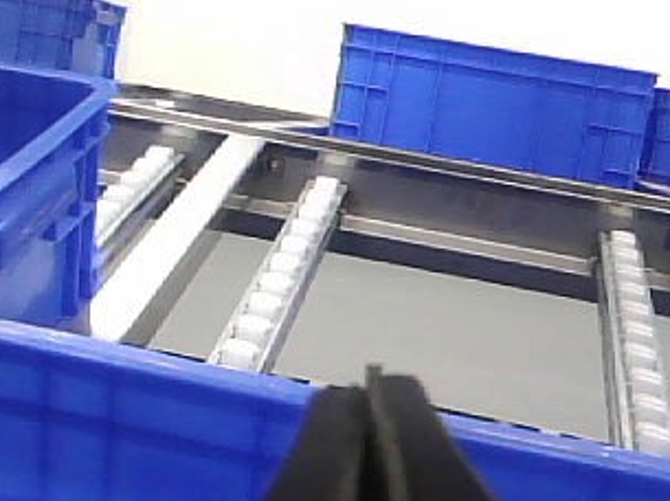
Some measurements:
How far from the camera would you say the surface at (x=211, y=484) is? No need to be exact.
47 cm.
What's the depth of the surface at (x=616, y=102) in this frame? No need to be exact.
145 cm.
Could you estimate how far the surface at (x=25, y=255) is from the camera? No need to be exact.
66 cm.
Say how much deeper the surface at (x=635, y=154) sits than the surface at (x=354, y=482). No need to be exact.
137 cm.
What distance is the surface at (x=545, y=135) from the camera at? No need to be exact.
147 cm.
